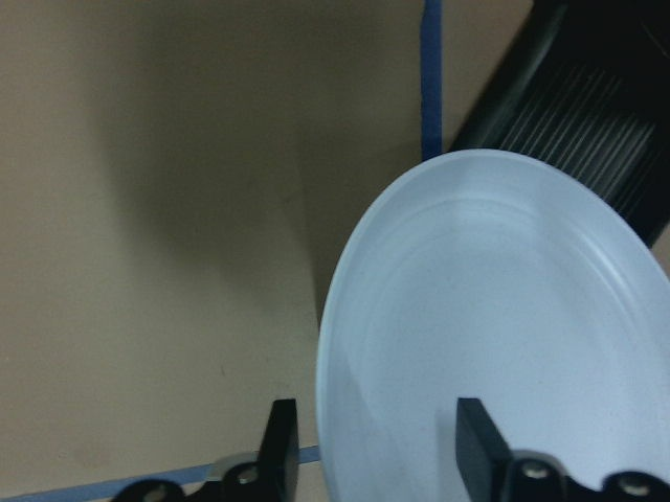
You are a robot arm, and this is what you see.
In this image, the depth of the spot at pixel [460, 97] is roughly 21.9cm.
The picture puts the spot at pixel [392, 198] at a depth of 16.6cm.
The spot at pixel [173, 56] lies at roughly 19.4cm from the camera.
